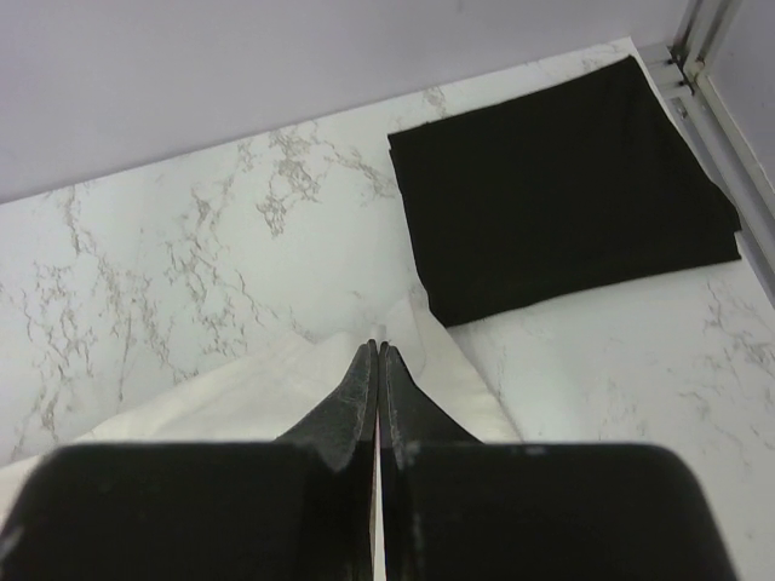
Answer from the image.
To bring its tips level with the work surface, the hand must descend 211 millimetres.
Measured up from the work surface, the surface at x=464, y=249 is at 16 millimetres.
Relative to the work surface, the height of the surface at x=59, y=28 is 155 millimetres.
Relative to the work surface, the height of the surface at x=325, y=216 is 0 millimetres.
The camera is 350 millimetres above the work surface.
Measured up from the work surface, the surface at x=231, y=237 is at 0 millimetres.
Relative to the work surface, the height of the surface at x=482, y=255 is 15 millimetres.
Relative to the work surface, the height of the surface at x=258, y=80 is 59 millimetres.
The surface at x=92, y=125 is 62 millimetres above the work surface.
